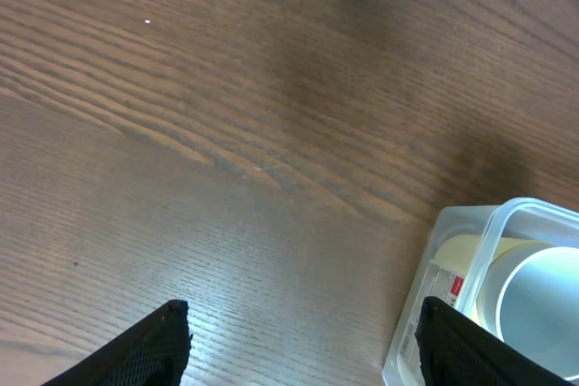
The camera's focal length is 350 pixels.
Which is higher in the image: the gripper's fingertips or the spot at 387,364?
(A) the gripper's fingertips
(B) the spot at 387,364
(A) the gripper's fingertips
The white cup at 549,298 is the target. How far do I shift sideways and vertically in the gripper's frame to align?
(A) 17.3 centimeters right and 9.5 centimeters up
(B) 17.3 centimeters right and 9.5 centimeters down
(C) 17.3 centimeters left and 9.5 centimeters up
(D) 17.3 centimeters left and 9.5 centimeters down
(B) 17.3 centimeters right and 9.5 centimeters down
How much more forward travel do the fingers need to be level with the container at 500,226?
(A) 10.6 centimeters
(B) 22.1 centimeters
(A) 10.6 centimeters
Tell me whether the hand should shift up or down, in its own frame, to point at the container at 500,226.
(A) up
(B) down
(B) down
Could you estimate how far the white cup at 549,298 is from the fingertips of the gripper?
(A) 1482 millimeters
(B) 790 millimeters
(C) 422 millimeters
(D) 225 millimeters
(D) 225 millimeters
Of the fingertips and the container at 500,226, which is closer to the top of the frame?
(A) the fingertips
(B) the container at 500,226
(B) the container at 500,226
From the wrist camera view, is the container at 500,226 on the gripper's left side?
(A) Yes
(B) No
(B) No
